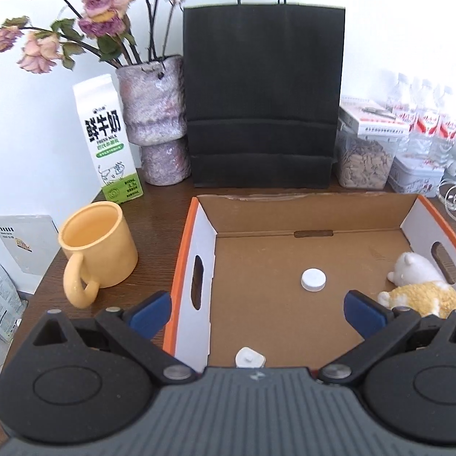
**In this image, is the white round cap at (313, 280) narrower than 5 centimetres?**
Yep.

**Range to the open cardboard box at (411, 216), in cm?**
Roughly 37.2 centimetres.

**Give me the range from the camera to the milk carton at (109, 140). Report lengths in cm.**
Roughly 38.7 centimetres.

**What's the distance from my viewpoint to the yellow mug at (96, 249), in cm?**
Roughly 27.4 centimetres.

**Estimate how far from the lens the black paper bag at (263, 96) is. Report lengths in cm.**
Roughly 40.0 centimetres.

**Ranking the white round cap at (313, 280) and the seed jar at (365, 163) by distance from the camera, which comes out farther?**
The seed jar.

